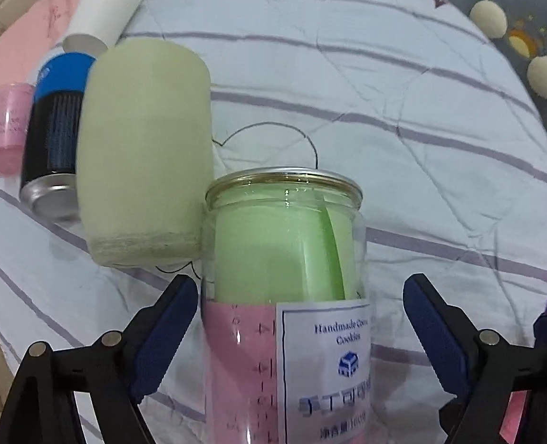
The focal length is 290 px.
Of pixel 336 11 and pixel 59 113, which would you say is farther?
pixel 336 11

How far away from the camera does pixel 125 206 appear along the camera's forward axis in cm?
10.9

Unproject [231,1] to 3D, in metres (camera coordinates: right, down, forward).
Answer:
(-0.043, -0.197, 0.209)

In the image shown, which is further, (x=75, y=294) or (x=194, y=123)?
(x=75, y=294)

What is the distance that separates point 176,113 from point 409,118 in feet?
0.442

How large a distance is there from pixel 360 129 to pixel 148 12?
0.826 feet

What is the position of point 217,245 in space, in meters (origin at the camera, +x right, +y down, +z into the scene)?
(-0.020, 0.008, 0.102)

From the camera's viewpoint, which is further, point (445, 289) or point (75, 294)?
point (75, 294)

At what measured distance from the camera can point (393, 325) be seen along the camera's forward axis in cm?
13.4

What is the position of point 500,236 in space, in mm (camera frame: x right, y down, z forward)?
(130, 11, 133)

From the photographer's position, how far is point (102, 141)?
111mm

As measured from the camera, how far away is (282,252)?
0.092 m

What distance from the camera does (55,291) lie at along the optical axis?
168 mm

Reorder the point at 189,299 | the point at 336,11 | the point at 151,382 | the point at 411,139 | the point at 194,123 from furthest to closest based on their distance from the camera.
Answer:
the point at 336,11, the point at 411,139, the point at 194,123, the point at 189,299, the point at 151,382

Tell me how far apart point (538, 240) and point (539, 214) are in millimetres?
17

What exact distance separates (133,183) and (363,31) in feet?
0.629

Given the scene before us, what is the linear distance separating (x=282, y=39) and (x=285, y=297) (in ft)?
0.614

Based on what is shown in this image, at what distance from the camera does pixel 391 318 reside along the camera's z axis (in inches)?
5.32

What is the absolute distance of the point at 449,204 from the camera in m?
0.143

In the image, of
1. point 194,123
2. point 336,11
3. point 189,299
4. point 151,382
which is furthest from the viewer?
point 336,11

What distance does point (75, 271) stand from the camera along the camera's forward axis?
0.169 meters

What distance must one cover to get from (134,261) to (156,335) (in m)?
0.055

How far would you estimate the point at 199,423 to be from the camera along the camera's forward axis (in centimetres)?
13.4
